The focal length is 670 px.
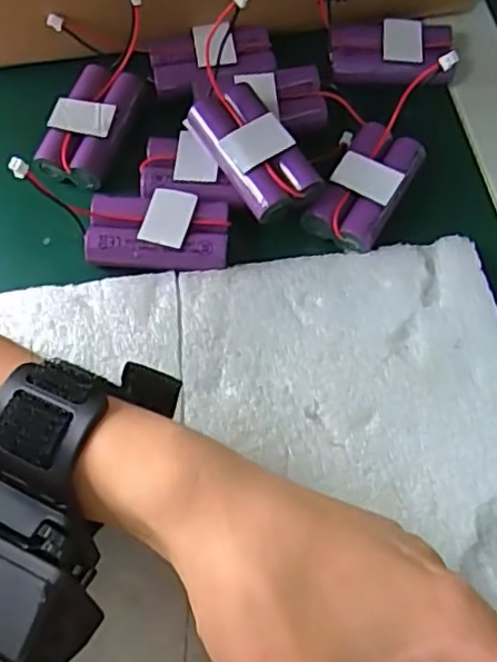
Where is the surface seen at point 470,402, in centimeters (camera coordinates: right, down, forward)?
(9.4, 3.0, 28.4)

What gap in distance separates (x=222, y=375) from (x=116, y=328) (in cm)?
5.3

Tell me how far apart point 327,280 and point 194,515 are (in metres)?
0.154

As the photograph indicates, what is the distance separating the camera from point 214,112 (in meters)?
0.321

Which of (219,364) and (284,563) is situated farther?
(219,364)

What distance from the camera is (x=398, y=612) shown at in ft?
0.613

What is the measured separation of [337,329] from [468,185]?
11.2 cm

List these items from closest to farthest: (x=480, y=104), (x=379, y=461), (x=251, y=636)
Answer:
(x=251, y=636) → (x=379, y=461) → (x=480, y=104)

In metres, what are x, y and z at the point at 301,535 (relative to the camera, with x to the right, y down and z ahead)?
(0.015, 0.057, 0.189)

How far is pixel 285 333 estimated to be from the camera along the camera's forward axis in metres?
0.296

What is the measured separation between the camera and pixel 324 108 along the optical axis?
1.142 ft

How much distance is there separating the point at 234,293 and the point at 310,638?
0.162 metres

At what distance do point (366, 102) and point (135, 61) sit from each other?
0.130m

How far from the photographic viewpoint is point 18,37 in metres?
0.348

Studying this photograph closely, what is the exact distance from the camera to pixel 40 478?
20.1 cm

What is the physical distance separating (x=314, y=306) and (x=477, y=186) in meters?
0.113

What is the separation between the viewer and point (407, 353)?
29.2 cm

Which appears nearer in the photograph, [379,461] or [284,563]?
[284,563]

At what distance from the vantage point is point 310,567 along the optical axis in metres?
0.184

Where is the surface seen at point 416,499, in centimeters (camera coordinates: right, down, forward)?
(6.7, 6.7, 26.7)

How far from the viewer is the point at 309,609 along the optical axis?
0.594ft

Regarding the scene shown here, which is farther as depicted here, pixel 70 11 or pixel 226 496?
pixel 70 11

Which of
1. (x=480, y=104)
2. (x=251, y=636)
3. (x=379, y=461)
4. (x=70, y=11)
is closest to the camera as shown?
(x=251, y=636)
